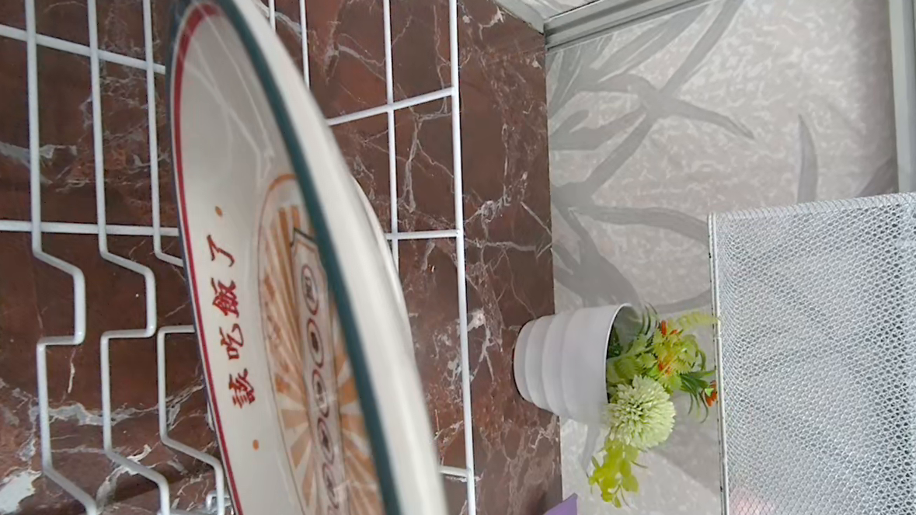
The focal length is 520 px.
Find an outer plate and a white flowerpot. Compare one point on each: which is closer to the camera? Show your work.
Outer plate: pixel (329, 471), depth ≈ 15.1 cm
White flowerpot: pixel (562, 341), depth ≈ 55.7 cm
Depths: 15.1 < 55.7
Closer to the camera: outer plate
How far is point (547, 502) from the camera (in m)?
0.652
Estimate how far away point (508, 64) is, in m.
0.609
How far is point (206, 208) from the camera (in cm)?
17.3
